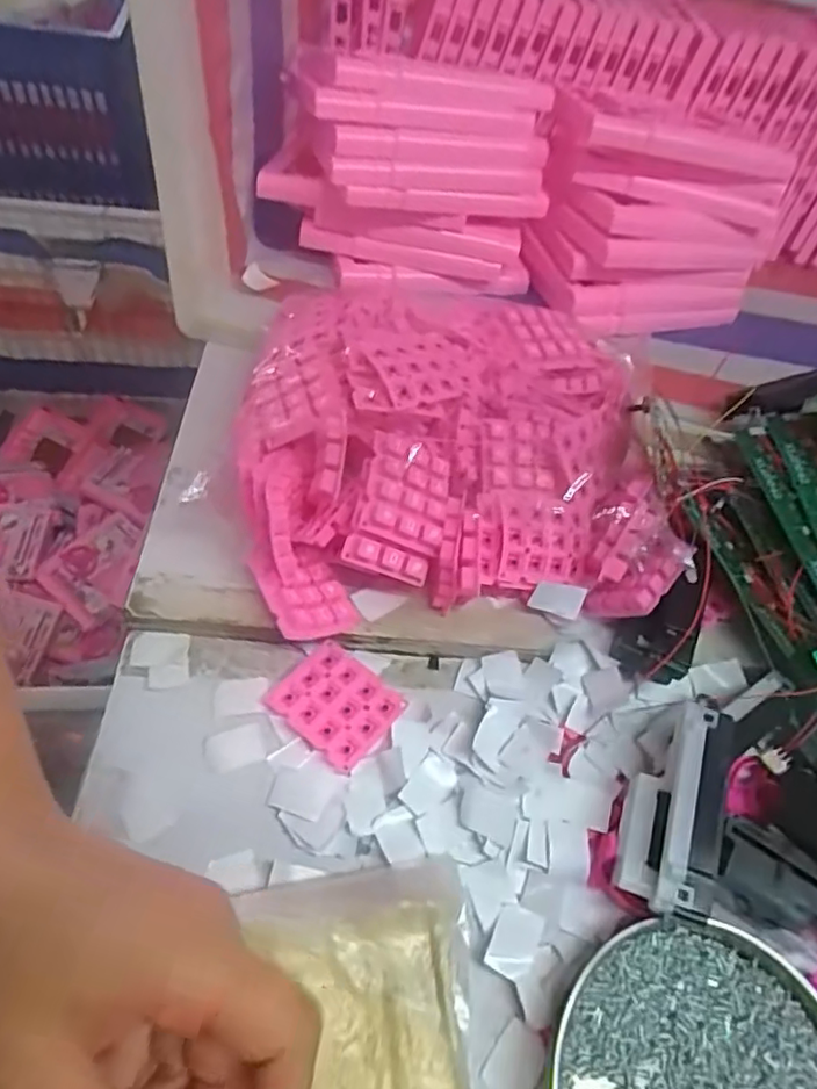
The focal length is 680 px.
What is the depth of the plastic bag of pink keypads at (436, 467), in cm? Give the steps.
Opposite edges: (252, 546), (689, 549)
Physical size: about 26.5 cm
Apparent size = sqrt((689 - 252)^2 + (549 - 546)^2) = 437 px
Distance = focal length * physical size / apparent size = 680 * 26.5 / 437 = 41.2 cm
